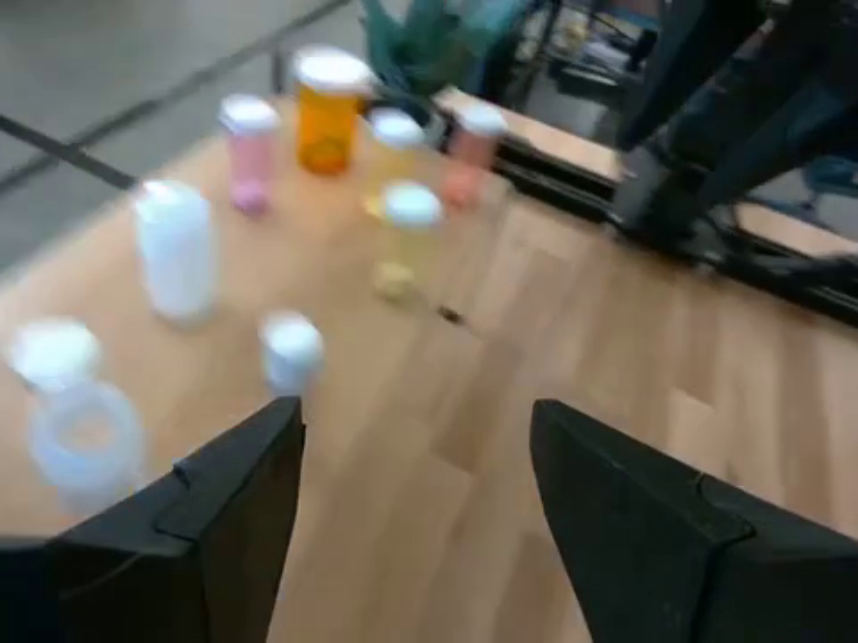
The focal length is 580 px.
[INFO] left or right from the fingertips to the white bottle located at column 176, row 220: left
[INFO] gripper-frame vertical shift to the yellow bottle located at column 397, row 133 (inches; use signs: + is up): +2
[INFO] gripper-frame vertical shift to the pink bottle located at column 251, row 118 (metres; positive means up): +0.05
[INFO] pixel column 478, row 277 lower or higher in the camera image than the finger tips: higher
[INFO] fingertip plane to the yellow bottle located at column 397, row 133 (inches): 9
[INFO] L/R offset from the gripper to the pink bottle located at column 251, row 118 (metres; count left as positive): +0.08
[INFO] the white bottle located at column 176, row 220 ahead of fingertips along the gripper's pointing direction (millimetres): 163
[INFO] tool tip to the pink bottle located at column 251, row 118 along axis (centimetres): 24
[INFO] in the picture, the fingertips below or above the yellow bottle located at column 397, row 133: below
